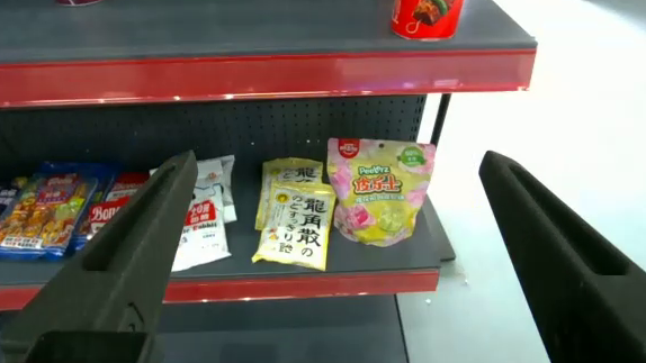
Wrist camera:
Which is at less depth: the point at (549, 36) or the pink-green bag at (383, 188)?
the pink-green bag at (383, 188)
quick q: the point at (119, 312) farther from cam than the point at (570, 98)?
no
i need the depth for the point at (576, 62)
87.7 in
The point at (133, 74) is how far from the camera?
13.5 in
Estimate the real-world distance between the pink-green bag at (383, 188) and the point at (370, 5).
11.7 in
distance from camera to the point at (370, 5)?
17.2 in
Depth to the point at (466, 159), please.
65.7 in
